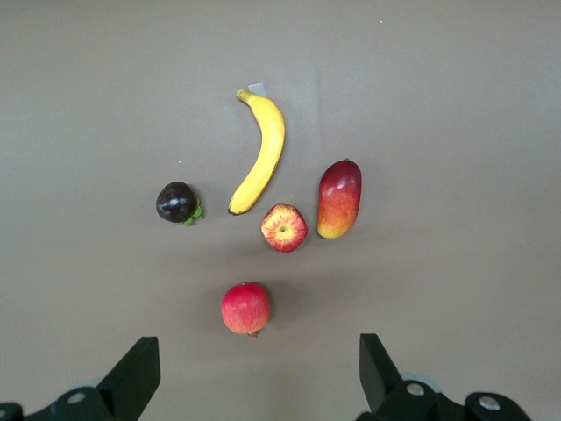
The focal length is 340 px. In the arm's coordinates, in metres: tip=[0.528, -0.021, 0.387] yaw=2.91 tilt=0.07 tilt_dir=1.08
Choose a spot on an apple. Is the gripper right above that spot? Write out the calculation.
Apple: at (284, 228)
Spot straight below the gripper: (280, 221)
Offset right in the image ≈ 0.006 m
Offset up in the image ≈ -0.011 m
Image right, in the arm's axes = (cos(yaw), sin(yaw)) = (cos(2.91), sin(2.91)) = (-0.973, 0.230)
Image up, in the arm's axes = (-sin(yaw), cos(yaw)) = (-0.230, -0.973)
Move = offset right × image right + offset up × image up = 0.006 × (-0.973, 0.230) + (-0.011) × (-0.230, -0.973) = (-0.003, 0.012) m
Target = tip + move = (0.528, -0.021) + (-0.003, 0.012) = (0.525, -0.009) m
Distance to move = √((-0.003)² + 0.012²) = 0.012 m
Lined up (within 0.02 m)? 0.012 < 0.02, so yes
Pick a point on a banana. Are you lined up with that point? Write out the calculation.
Banana: at (261, 153)
Spot straight below the gripper: (280, 221)
Offset right in the image ≈ -0.027 m
Offset up in the image ≈ 0.097 m
Image right, in the arm's axes = (cos(yaw), sin(yaw)) = (cos(2.91), sin(2.91)) = (-0.973, 0.230)
Image up, in the arm's axes = (-sin(yaw), cos(yaw)) = (-0.230, -0.973)
Move = offset right × image right + offset up × image up = -0.027 × (-0.973, 0.230) + 0.097 × (-0.230, -0.973) = (0.004, -0.101) m
Target = tip + move = (0.528, -0.021) + (0.004, -0.101) = (0.532, -0.122) m
Distance to move = √(0.004² + (-0.101)²) = 0.101 m
Lined up (within 0.02 m)? 0.101 ≥ 0.02, so no
